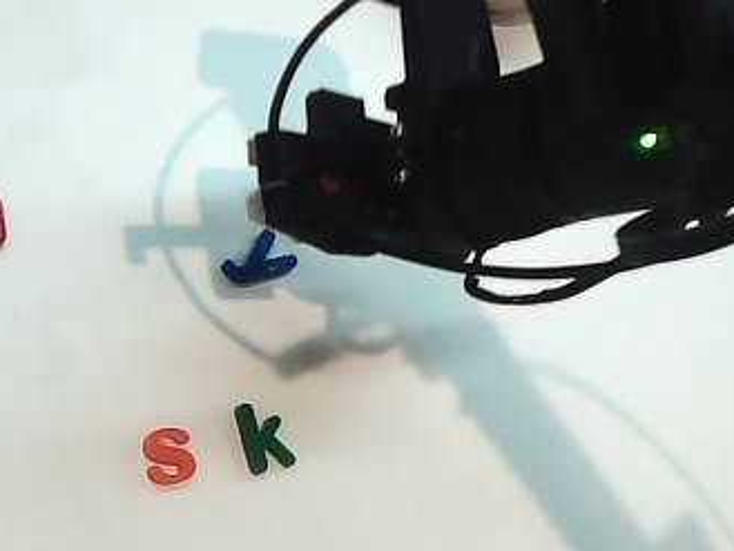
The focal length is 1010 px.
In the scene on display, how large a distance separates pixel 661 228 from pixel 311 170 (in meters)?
0.12

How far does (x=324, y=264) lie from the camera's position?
1.629 feet

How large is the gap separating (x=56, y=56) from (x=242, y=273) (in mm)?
125

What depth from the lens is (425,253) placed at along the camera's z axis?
15.49 inches

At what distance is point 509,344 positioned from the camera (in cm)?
53.2

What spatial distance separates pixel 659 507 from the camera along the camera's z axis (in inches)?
21.24

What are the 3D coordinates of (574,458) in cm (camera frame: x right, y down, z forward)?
(11.0, 9.7, 52.5)

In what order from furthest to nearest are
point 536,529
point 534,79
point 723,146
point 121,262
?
point 536,529 > point 121,262 > point 534,79 > point 723,146

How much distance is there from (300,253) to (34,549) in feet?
0.59

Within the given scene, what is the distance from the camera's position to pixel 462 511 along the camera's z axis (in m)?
0.48

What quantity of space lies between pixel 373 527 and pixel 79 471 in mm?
133

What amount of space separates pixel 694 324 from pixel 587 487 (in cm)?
14.0

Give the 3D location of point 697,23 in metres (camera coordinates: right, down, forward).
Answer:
(0.091, -0.069, 0.279)

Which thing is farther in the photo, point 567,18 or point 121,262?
point 121,262

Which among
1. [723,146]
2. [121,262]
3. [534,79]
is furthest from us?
[121,262]

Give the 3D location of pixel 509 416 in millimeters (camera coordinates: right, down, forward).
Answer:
(74, 73, 516)

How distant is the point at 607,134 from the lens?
30.6 centimetres

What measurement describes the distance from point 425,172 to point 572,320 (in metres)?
0.23

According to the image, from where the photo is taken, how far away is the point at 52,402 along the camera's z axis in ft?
1.36

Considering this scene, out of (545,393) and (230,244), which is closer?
(230,244)

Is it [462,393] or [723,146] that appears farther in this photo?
[462,393]

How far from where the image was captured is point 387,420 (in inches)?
18.98

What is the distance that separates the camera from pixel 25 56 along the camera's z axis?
0.46 m
